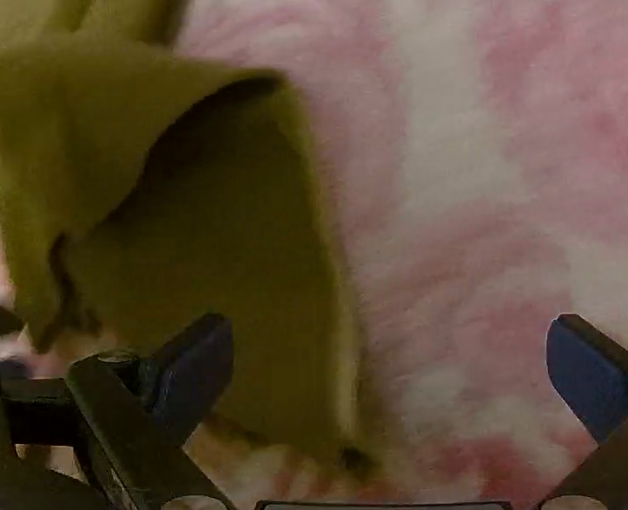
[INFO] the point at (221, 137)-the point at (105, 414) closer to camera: point at (105, 414)
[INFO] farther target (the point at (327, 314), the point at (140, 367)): point at (327, 314)
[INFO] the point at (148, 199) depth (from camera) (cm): 24.1
